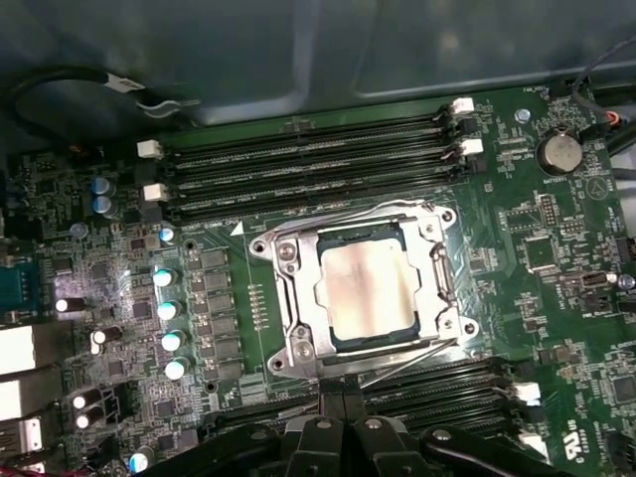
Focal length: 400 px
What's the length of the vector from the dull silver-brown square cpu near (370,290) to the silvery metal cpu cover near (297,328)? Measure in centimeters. It's about 3.8cm.
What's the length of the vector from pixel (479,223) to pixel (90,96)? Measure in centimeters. It's about 18.3cm.
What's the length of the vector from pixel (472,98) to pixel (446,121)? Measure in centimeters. It's about 2.6cm.
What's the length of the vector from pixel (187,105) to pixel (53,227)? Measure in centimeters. It's about 8.5cm.
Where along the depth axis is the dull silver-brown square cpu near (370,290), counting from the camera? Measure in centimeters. About 18.3cm from the camera.
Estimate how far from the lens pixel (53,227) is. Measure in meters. 0.183m from the camera.
